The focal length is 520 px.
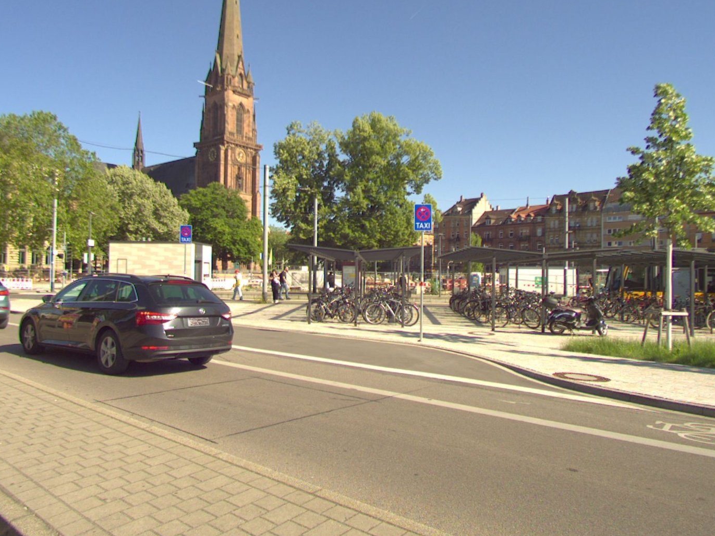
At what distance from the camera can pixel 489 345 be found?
1259cm

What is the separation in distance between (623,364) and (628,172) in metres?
5.28

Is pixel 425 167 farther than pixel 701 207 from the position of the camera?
Yes

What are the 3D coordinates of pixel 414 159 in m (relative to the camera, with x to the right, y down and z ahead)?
(6.36, -11.86, 58.79)

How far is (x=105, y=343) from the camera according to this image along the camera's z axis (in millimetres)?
7328

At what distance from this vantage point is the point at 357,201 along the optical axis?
6075 centimetres

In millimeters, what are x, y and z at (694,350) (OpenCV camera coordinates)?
(6794, 1610, 11078)

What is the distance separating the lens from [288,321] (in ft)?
58.9

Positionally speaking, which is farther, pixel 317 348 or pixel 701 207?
pixel 701 207

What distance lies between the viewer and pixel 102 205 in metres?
62.9

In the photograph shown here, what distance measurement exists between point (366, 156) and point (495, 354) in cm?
5183

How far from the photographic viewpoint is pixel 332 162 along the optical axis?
216 feet

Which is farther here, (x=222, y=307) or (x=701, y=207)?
(x=701, y=207)

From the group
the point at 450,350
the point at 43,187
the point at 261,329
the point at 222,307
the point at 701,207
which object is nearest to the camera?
the point at 222,307

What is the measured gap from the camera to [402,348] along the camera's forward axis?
11.4 m

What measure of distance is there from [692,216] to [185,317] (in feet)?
33.0

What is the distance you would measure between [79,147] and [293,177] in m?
27.5

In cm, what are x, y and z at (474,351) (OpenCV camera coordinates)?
(241, 168, 1103)

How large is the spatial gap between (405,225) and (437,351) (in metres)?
48.6

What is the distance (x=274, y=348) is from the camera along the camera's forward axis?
11393 millimetres

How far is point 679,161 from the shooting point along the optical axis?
11.4 m

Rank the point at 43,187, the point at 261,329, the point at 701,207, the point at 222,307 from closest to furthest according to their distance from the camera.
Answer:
the point at 222,307
the point at 701,207
the point at 261,329
the point at 43,187

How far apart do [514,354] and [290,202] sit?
4976 centimetres
